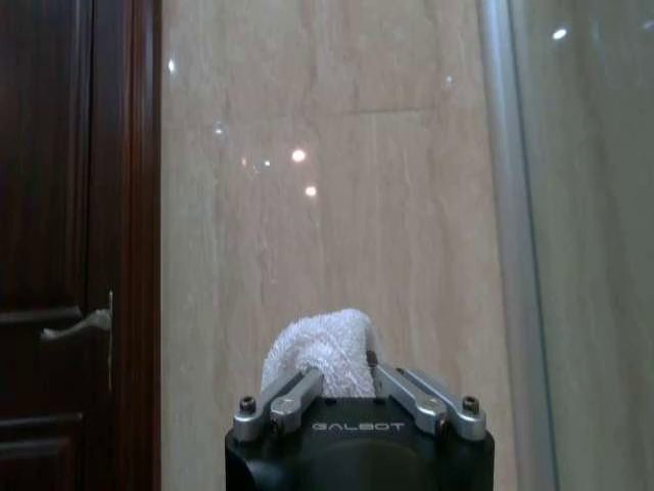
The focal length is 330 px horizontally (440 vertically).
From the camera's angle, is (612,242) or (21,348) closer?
(612,242)

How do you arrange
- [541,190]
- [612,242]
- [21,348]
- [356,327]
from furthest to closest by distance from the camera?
[21,348]
[612,242]
[541,190]
[356,327]

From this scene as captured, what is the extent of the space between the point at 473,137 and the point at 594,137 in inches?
7.49

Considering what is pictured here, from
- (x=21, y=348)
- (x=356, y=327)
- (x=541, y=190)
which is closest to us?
(x=356, y=327)

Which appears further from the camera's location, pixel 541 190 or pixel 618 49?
pixel 618 49

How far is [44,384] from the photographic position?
0.536 m

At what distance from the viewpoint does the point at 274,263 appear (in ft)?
1.509

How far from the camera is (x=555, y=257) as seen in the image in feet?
1.349

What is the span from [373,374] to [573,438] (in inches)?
14.31

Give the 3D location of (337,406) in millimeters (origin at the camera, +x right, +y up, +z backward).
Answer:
(4, -51, -145)

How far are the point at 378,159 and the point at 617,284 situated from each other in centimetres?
36.9

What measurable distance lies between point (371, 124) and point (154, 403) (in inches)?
16.09

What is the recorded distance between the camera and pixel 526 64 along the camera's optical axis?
43.5 centimetres

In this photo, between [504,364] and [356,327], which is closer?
[356,327]

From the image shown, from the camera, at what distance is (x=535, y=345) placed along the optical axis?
39.9cm

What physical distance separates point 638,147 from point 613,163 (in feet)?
0.095

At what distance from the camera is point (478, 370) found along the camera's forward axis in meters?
0.435

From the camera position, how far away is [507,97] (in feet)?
1.455

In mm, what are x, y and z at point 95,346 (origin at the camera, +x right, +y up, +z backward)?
(-382, -117, -540)

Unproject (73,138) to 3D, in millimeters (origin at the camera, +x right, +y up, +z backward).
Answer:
(-454, 149, -585)

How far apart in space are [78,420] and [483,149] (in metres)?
0.696

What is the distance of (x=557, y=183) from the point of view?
1.447 ft

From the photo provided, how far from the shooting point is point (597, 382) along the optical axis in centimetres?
47.0
